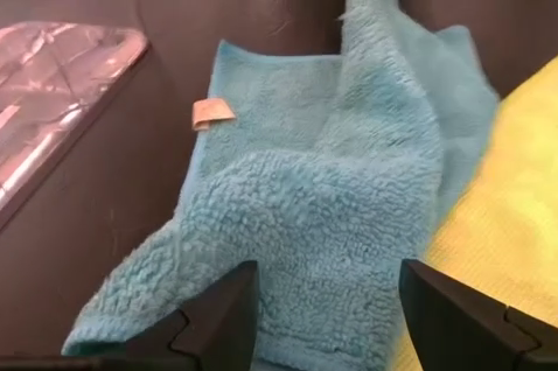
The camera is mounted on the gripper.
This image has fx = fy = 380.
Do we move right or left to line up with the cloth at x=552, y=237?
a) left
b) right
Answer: b
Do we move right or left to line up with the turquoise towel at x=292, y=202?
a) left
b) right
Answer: a
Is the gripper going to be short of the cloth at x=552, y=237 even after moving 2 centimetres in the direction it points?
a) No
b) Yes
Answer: b
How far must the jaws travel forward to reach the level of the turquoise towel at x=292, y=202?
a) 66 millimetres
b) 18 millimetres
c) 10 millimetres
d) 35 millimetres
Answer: d
